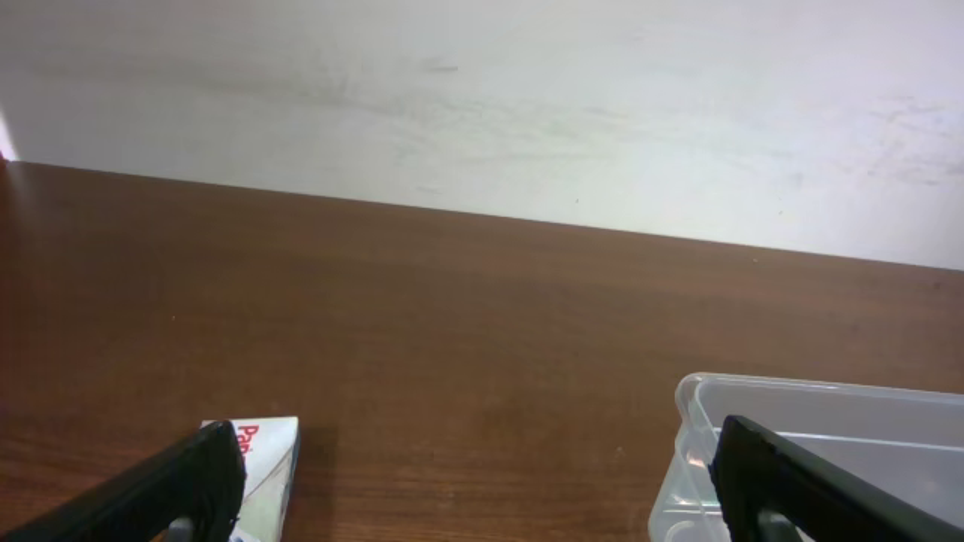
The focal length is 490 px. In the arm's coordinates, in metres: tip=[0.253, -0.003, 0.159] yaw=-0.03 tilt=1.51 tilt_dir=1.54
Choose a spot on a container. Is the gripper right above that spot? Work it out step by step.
Container: at (881, 429)
Going straight down, the gripper lands: below the picture
Offset right in the picture ≈ 0.225 m
Offset up in the picture ≈ 0.118 m
Picture right, in the arm's axes = (cos(yaw), sin(yaw)) = (cos(-0.03), sin(-0.03)) = (1.000, -0.030)
Picture up, in the arm's axes = (-sin(yaw), cos(yaw)) = (0.030, 1.000)
Move = offset right × picture right + offset up × picture up = 0.225 × (1.000, -0.030) + 0.118 × (0.030, 1.000) = (0.229, 0.111) m
New position = tip + move = (0.253, -0.003) + (0.229, 0.111) = (0.482, 0.108) m
Length of the move = √(0.229² + 0.111²) = 0.254 m
Lined up (within 0.02 m)? 0.254 ≥ 0.02, so no
